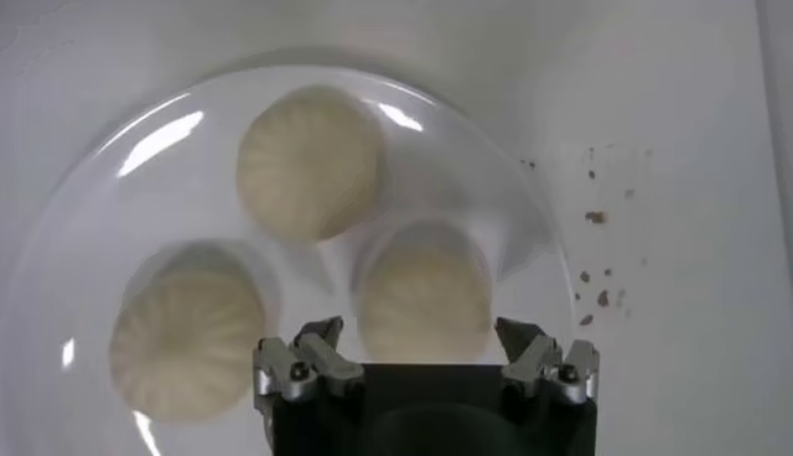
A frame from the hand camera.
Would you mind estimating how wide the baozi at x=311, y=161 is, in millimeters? 86 mm
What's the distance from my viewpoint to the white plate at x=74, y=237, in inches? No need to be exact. 8 in
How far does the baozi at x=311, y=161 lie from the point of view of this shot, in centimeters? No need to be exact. 22 cm
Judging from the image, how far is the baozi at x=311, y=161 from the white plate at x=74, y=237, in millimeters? 132 mm
